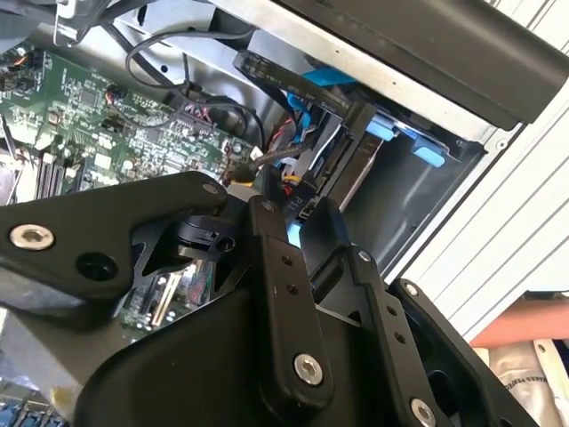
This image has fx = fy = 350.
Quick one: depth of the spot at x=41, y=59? Approximately 0.278 m
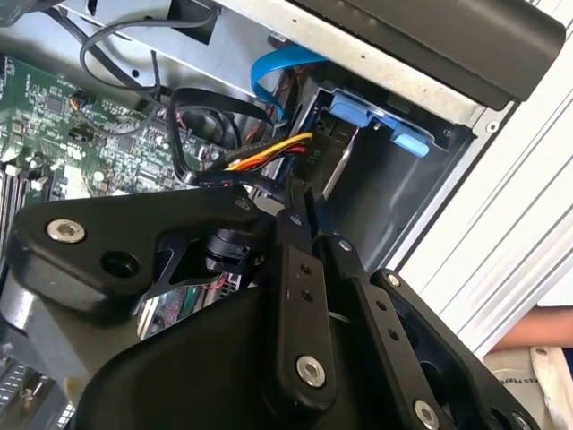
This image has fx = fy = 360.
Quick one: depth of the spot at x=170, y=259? Approximately 0.093 m
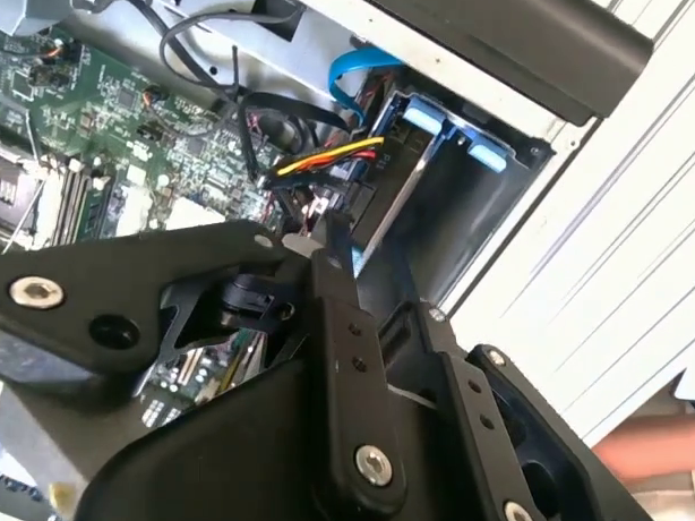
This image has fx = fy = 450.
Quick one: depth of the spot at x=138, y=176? Approximately 0.352 m
